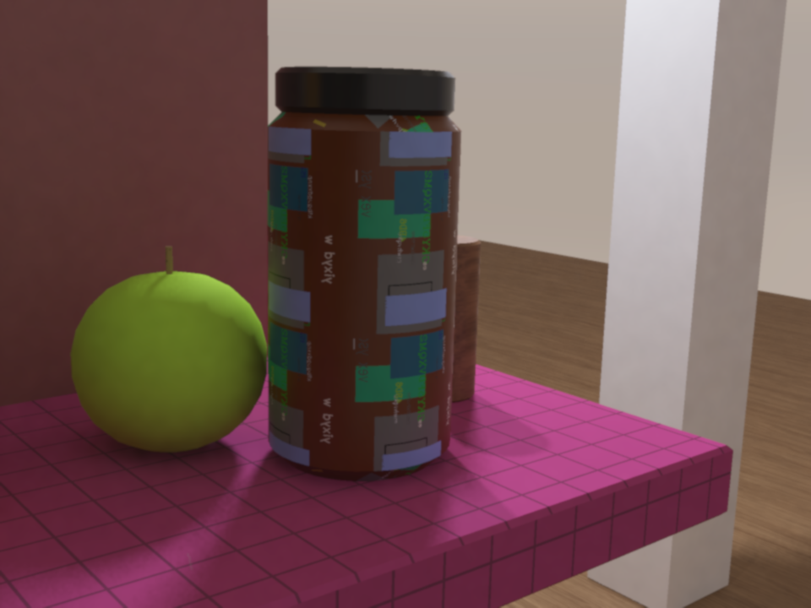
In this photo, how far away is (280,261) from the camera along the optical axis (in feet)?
1.10

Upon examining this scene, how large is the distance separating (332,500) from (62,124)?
204 mm

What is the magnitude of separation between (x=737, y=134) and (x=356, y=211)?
4.999 ft

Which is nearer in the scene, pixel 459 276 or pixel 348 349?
pixel 348 349

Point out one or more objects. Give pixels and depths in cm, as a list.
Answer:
- jar (361, 269): 32.2 cm

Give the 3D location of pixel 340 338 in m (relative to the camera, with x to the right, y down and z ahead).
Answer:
(-0.022, 0.011, 0.327)

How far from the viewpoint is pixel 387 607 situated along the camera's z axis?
28.4 centimetres

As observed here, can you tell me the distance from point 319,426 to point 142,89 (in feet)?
0.62

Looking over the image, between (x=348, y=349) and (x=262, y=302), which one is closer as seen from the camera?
(x=348, y=349)

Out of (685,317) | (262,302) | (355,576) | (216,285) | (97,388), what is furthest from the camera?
(685,317)

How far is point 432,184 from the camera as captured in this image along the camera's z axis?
32.5 centimetres

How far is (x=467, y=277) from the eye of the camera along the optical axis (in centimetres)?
42.5

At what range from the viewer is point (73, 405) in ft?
1.37

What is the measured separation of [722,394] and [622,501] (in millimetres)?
1552

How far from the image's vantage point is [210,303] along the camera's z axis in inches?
13.69

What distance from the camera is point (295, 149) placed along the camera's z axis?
32.1 cm

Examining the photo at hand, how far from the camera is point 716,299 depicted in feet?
5.72

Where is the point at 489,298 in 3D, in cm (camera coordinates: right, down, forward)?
(41.0, -2.7, 476.5)
